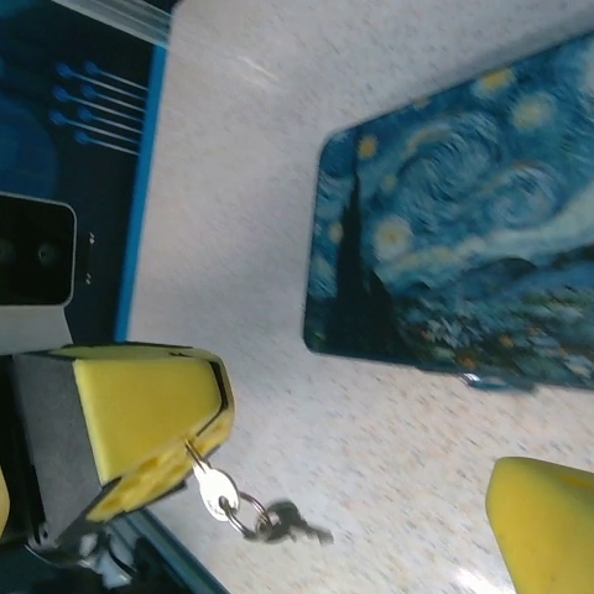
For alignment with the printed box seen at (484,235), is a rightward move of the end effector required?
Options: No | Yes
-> Yes
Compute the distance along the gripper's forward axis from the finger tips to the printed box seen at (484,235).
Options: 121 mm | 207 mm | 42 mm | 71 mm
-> 121 mm
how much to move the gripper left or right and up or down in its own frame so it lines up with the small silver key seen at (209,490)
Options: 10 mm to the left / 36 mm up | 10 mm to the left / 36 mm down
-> 10 mm to the left / 36 mm down
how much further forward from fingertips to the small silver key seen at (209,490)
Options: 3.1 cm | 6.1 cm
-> 3.1 cm
